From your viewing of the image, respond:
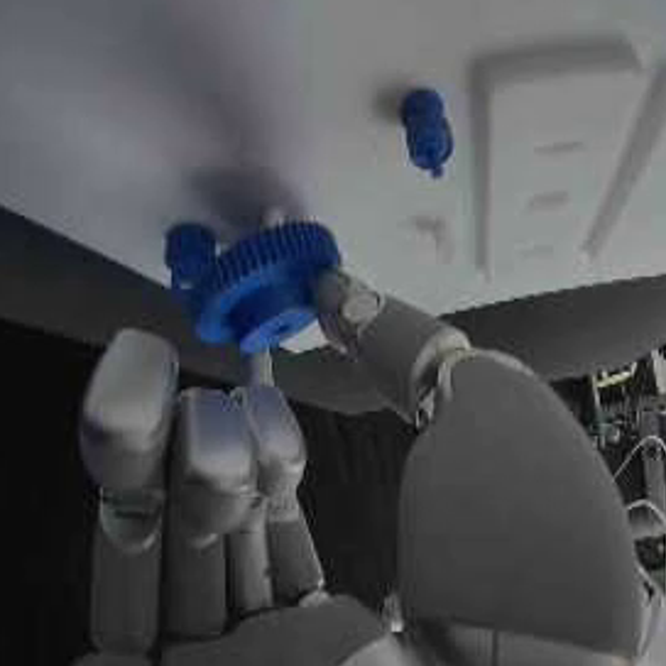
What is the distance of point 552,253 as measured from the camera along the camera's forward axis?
0.158m

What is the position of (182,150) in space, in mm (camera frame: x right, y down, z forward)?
(-49, -50, 99)

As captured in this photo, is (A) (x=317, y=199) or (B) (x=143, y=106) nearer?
(B) (x=143, y=106)

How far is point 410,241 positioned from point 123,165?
12.6cm

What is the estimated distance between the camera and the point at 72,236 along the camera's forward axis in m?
0.118

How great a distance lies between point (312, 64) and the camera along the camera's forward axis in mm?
82

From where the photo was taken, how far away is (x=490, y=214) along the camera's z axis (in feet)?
0.426

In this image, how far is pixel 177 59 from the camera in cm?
7.3

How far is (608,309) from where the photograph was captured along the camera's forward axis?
253mm

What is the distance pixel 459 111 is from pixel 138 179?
0.361ft

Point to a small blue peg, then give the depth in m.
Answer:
(424, 128), 0.088 m

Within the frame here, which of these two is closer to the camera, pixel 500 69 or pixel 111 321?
pixel 500 69

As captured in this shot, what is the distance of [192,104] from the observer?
8.6 cm

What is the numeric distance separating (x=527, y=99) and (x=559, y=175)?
0.127ft

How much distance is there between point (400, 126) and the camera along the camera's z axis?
4.01 inches

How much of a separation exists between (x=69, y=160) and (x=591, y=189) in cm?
19.7

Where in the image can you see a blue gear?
(265, 280)

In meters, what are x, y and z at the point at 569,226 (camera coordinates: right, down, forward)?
(0.113, -0.046, 0.136)
